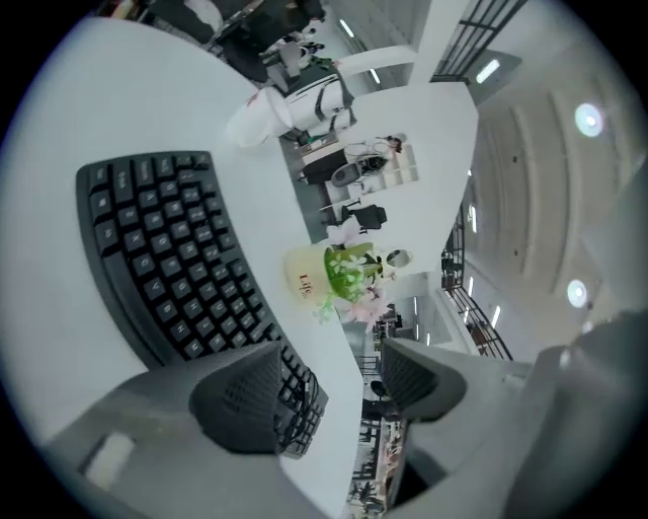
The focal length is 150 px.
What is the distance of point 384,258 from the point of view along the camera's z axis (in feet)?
10.281

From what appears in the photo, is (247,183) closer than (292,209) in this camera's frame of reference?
Yes

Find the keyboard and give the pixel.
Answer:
(163, 253)

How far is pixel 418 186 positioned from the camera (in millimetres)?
2366

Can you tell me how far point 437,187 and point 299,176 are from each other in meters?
2.452

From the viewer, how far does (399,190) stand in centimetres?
248.7

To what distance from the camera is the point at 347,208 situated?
2.671m

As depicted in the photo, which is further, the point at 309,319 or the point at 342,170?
the point at 342,170

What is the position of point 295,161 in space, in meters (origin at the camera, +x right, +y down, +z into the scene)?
(-0.501, -1.537, 2.017)

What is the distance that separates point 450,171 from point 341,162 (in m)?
2.040

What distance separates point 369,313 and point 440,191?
3.228 m

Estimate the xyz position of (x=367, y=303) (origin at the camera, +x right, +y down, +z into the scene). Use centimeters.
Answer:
(5.6, 5.7, 21.3)

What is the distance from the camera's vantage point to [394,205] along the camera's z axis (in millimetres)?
2637

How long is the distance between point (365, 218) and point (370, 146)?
4.143 feet

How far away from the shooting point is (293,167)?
193.5 centimetres

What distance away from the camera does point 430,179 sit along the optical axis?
2256 millimetres

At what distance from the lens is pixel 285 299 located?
0.264 m

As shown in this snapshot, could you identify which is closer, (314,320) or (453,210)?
(314,320)
